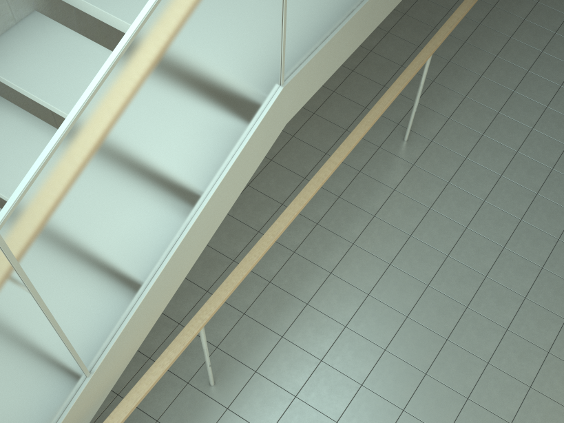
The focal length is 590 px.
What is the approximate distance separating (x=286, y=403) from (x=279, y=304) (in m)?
0.76

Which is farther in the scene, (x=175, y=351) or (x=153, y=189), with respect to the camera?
(x=175, y=351)

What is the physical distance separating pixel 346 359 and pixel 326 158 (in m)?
1.81

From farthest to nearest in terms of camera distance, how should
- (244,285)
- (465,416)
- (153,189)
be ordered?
(244,285), (465,416), (153,189)

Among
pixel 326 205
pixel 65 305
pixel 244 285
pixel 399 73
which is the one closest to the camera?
pixel 65 305

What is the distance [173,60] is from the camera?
2.23 m

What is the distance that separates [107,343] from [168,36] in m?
1.28

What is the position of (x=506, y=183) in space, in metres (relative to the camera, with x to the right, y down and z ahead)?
(1.82, -0.22, 4.96)

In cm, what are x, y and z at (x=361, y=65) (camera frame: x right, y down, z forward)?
(72, -125, 578)

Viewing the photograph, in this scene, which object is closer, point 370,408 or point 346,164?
point 370,408

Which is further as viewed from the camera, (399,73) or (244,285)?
(399,73)

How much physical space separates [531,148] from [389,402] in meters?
2.70

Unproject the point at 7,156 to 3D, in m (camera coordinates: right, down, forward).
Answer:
(-1.40, -0.26, 3.20)

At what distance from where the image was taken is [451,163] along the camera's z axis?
507cm

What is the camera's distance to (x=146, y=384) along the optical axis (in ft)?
9.33

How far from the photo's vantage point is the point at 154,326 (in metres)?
4.01

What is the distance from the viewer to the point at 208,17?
231 cm

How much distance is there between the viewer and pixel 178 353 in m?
2.96

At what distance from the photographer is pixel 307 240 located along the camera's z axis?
452cm

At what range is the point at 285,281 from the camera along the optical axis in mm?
4283

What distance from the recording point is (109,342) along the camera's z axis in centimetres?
261

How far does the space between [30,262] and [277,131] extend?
1.55 m

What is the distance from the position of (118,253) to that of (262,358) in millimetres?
1759
